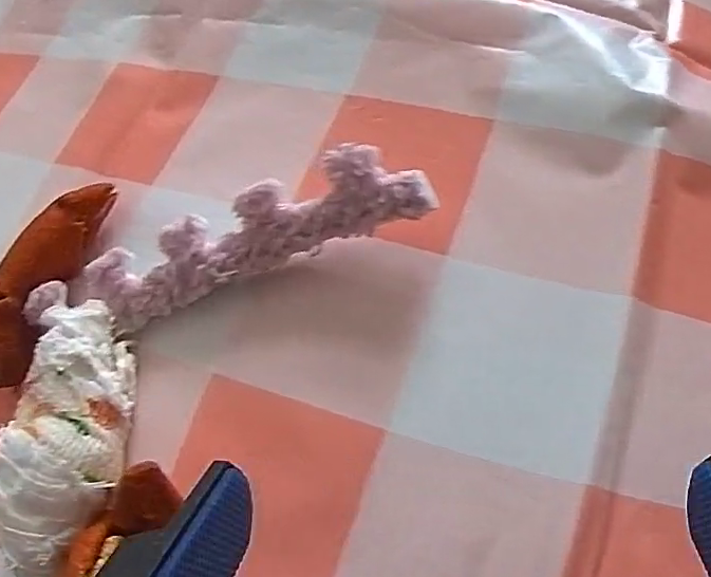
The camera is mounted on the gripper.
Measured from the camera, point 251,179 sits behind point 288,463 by 1.9 inches.
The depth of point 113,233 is 8.9 inches.
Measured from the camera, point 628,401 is 6.5 inches away.
